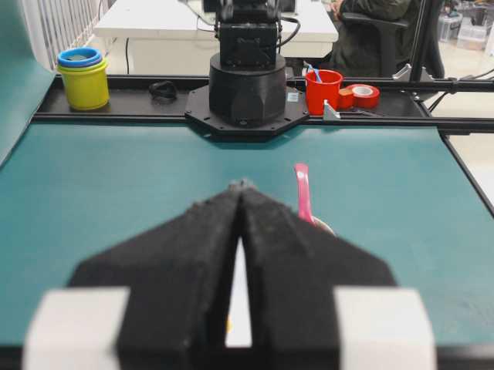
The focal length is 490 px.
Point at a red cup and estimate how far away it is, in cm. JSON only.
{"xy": [323, 90], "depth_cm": 81.7}
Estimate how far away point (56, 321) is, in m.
0.062
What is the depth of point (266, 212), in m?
0.095
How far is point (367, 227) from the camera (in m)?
0.589
